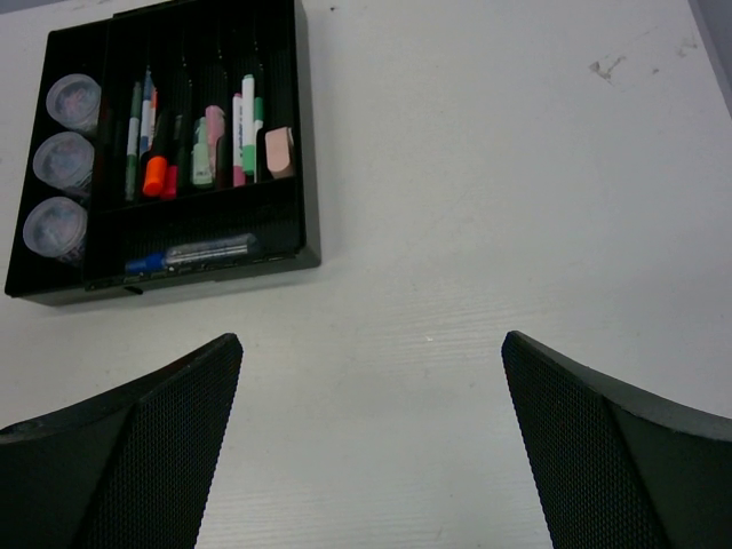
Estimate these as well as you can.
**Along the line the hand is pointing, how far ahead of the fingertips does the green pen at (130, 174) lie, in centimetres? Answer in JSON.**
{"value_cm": 31.5}

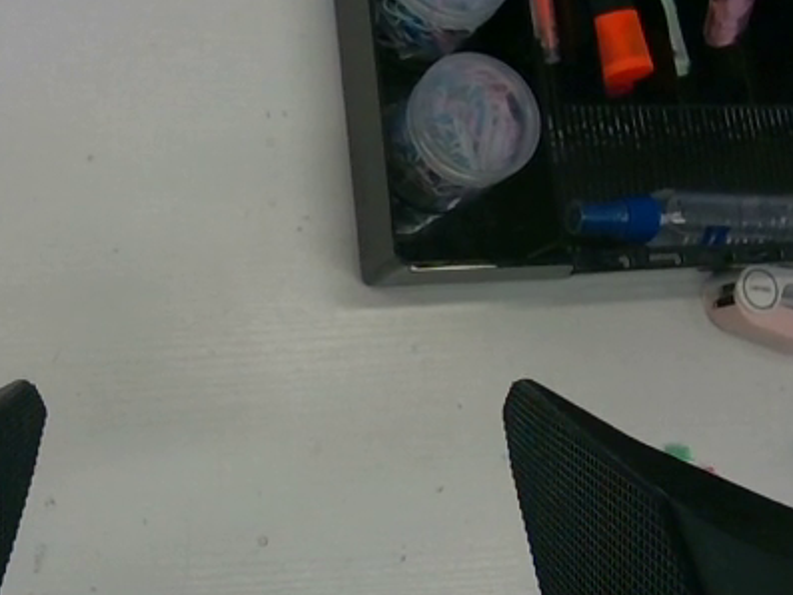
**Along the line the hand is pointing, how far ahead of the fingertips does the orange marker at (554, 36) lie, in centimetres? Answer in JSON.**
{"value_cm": 29.8}

